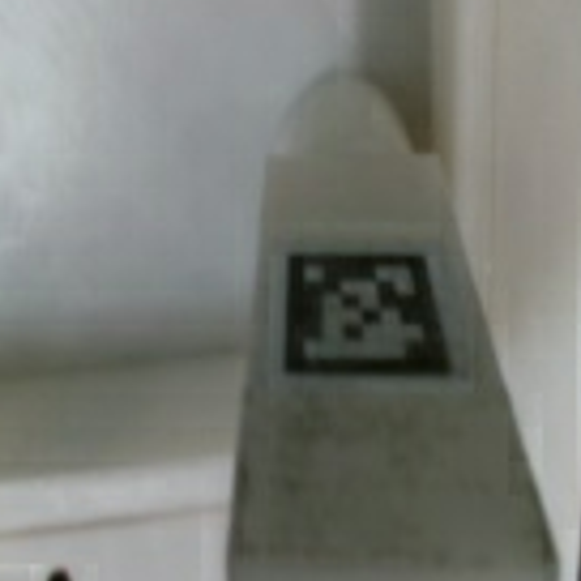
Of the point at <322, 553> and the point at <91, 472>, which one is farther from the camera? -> The point at <91, 472>.
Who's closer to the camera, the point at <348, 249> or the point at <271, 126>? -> The point at <348, 249>.
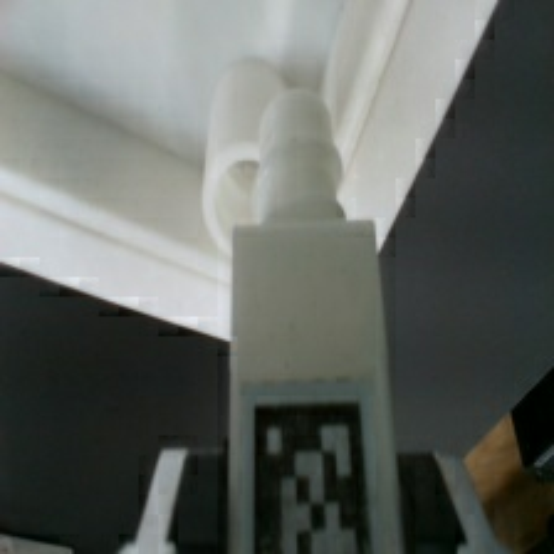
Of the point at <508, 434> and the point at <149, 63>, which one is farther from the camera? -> The point at <508, 434>.
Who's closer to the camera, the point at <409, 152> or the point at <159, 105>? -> The point at <409, 152>.
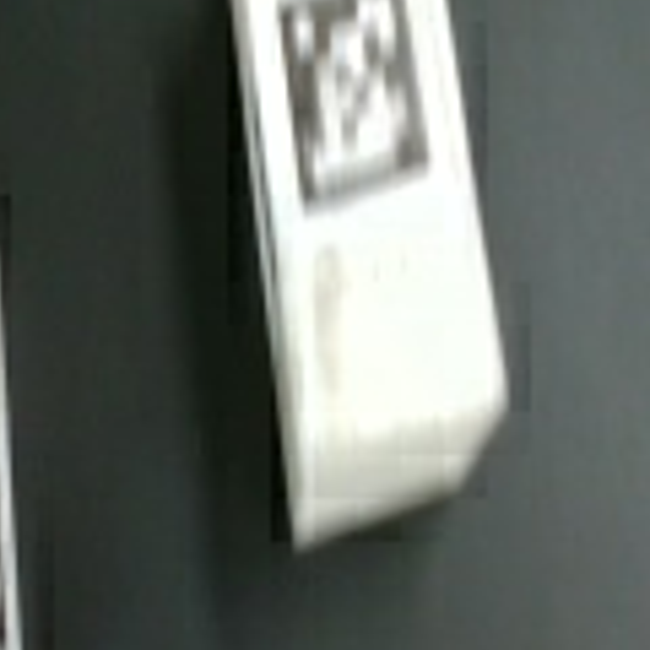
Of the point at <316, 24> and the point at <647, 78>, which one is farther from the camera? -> The point at <647, 78>.
